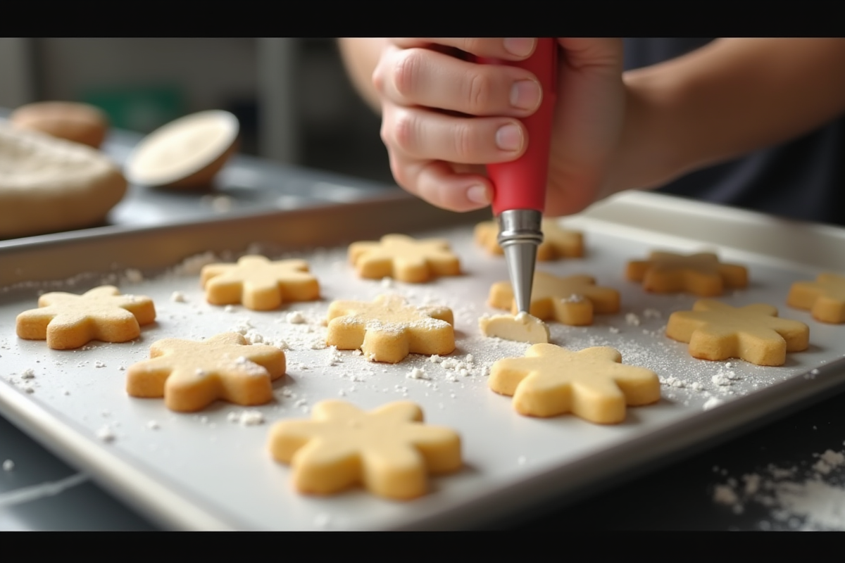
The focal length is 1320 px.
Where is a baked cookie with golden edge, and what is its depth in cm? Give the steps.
Location: (364, 449)
Opposite edges: (267, 445), (459, 452)
Apparent span = sqrt((459 - 267)**2 + (452 - 445)**2) = 192 px
Actual span ~ 6.9 cm
Distance = focal length * actual span / apparent span = 1320 * 6.9 / 192 = 47.4 cm
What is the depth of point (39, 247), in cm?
66.5
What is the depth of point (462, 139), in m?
0.624
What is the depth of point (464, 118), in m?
0.629
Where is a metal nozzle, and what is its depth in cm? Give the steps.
Location: (520, 250)
Opposite edges: (519, 210), (522, 312)
Apparent span = sqrt((522 - 519)**2 + (312 - 210)**2) = 102 px
Actual span ~ 4.8 cm
Distance = focal length * actual span / apparent span = 1320 * 4.8 / 102 = 62.1 cm
